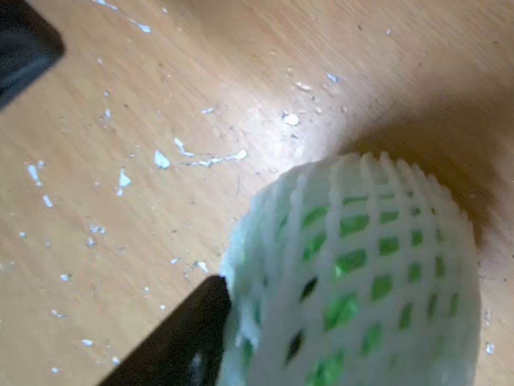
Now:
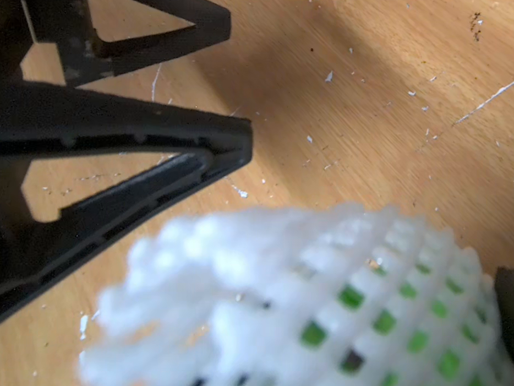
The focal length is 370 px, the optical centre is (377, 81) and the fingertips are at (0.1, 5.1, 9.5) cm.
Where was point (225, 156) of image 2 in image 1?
out of view
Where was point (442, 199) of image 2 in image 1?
[395, 18]
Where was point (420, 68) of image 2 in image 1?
out of view
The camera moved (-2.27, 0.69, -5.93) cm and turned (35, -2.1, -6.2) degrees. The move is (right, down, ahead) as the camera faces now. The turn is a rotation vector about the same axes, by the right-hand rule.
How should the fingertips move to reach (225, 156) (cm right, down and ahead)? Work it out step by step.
In image 1: out of view, so can't triangulate
Estimated depth ≈ 11.9 cm
Right of the camera ≈ -4.9 cm
Down from the camera ≈ 2.2 cm
Offset = (right, down, depth) - fingertips = (-4.9, 2.2, 11.9) - (0.1, 5.1, 9.5) = (-5.0, -2.9, 2.4) cm
Between the fingers? no
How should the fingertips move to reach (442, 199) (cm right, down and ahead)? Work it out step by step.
In image 1: (395, 18)
Lens distortion: small, but non-square pixels can throw off triangulation
Estimated depth ≈ 18.2 cm
Right of the camera ≈ 3.2 cm
Down from the camera ≈ 5.4 cm
Offset = (right, down, depth) - fingertips = (3.2, 5.4, 18.2) - (0.1, 5.1, 9.5) = (3.1, 0.3, 8.7) cm
Between the fingers? no
